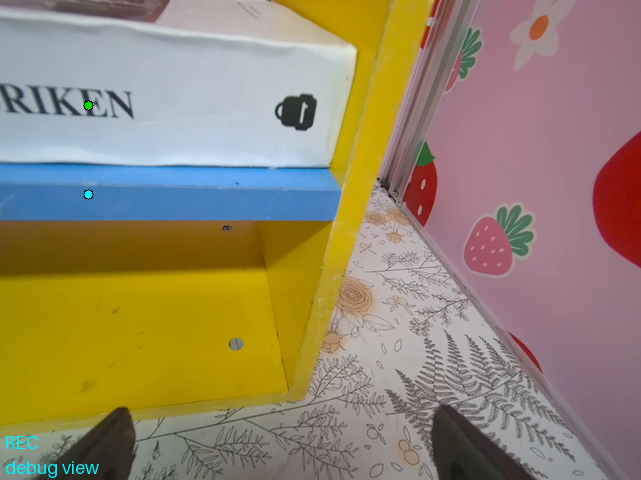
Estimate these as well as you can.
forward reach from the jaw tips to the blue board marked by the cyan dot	1.2 in
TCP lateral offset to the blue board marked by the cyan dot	Left: 2.3 in
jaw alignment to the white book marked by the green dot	Left: 2.1 in and up: 3.3 in
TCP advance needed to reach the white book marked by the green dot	1.4 in
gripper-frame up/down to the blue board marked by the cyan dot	Up: 2.4 in
